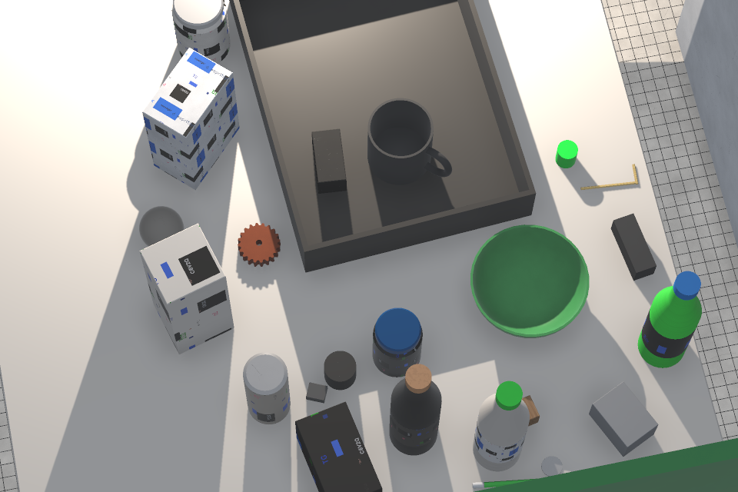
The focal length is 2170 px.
Q1. What's the depth of the bowl at (530,280) in this frame? Use a full sentence.
A1. The photo places the bowl at (530,280) at a depth of 2.75 m.

Q2. Please tell me the depth of pixel (309,185) as seen from the camera. Use a full sentence.
A2. From the viewpoint of this photo, pixel (309,185) is 2.80 m away.

Q3. I'd like to know the distance between the ball at (159,224) and the bowl at (530,280). Use a full sentence.
A3. The bowl at (530,280) lies at a distance from the ball at (159,224) of about 0.47 m.

Q4. What's the camera's distance to the block at (633,247)? Use a full sentence.
A4. The camera sees the block at (633,247) at a depth of 2.74 m.

Q5. camera to the can at (267,387) distance pls
Use a full sentence.
A5. The z-distance from the camera to the can at (267,387) is 2.56 m.

Q6. Measure the block at (633,247) to the can at (267,387), straight line. Use a full sentence.
A6. The estimated distance from the can at (267,387) to the block at (633,247) is 0.52 m.

Q7. the depth at the ball at (159,224)? Use a full sentence.
A7. The distance from the camera to the ball at (159,224) comes out to 2.72 m.

